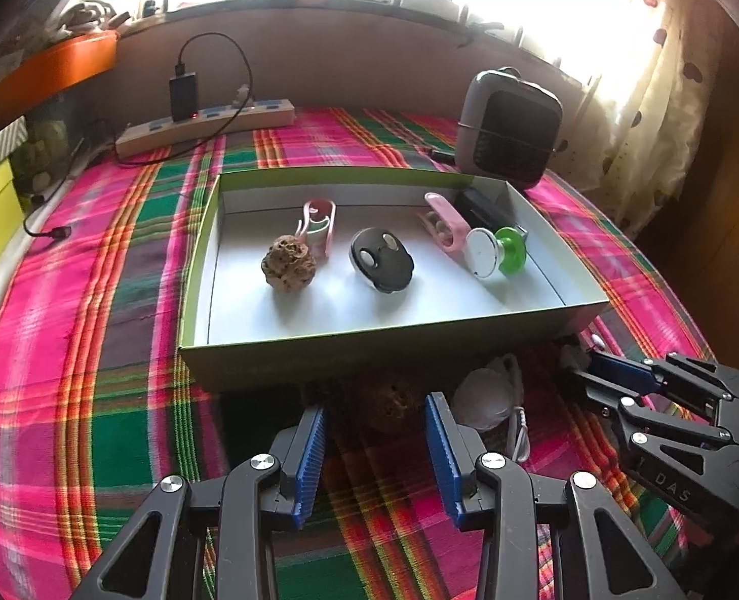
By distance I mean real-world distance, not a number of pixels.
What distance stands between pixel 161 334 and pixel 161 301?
0.025 meters

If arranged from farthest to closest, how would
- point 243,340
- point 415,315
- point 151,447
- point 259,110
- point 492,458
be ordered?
1. point 259,110
2. point 415,315
3. point 243,340
4. point 151,447
5. point 492,458

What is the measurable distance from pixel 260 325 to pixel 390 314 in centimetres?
6.9

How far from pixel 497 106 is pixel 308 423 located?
0.328 metres

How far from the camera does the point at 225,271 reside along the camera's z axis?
172 mm

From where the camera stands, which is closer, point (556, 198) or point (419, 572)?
point (419, 572)

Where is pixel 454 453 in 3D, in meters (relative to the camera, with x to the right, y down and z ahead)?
(0.024, 0.043, 0.078)

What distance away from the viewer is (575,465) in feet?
0.401

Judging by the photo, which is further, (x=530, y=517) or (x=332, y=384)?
(x=332, y=384)

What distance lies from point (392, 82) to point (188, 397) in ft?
1.952

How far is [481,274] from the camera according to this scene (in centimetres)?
19.5

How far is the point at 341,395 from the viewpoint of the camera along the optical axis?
0.135 m

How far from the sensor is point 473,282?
7.85 inches

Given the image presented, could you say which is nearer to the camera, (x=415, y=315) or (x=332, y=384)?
(x=332, y=384)

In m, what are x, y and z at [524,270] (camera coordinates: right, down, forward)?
(0.119, -0.025, 0.220)

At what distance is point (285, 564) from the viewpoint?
0.083m

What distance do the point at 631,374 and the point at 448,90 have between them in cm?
60.4

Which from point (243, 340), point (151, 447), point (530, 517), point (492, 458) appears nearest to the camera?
point (530, 517)

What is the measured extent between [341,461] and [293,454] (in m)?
0.044

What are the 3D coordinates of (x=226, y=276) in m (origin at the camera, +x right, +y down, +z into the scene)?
(-0.083, -0.015, 0.169)

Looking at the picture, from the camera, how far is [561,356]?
0.157m

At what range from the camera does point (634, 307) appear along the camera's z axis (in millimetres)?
231

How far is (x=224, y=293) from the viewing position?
0.525 feet
